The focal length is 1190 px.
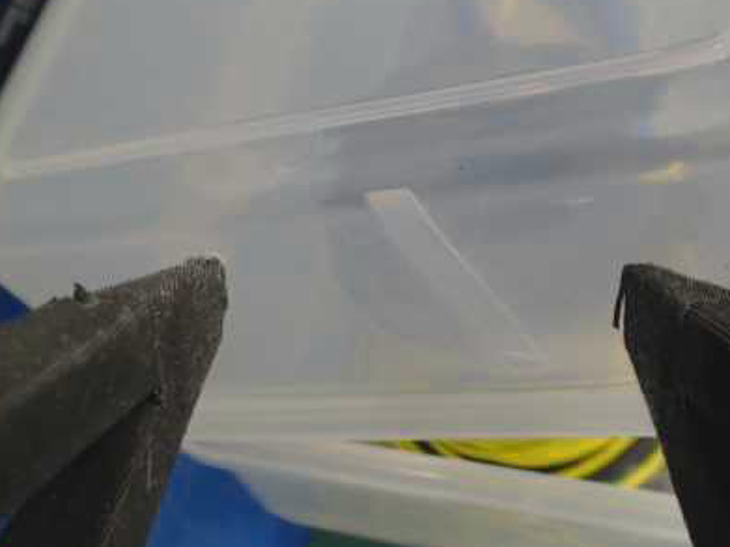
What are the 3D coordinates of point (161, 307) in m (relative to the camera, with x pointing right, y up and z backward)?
(-0.024, -0.004, -0.140)

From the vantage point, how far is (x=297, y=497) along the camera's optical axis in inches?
11.14

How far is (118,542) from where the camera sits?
0.133 m

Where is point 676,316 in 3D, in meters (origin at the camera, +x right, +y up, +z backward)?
(0.036, -0.005, -0.138)

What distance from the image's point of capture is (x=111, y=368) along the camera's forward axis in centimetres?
12.4

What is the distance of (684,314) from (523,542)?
0.479ft

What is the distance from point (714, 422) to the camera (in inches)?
5.24

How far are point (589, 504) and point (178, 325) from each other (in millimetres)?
120

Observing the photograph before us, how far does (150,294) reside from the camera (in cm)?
14.2

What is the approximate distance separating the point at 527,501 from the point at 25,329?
0.462ft

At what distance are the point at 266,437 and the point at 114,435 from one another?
12.3 cm

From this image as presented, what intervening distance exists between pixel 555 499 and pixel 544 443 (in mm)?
47

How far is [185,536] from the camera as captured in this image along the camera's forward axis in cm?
32.4

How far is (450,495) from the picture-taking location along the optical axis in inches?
9.74

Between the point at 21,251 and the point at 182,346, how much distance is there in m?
0.214

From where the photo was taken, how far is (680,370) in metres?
0.139

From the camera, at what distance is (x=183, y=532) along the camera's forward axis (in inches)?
12.78

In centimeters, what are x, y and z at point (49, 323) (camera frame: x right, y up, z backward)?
(-3.4, -0.5, -12.8)
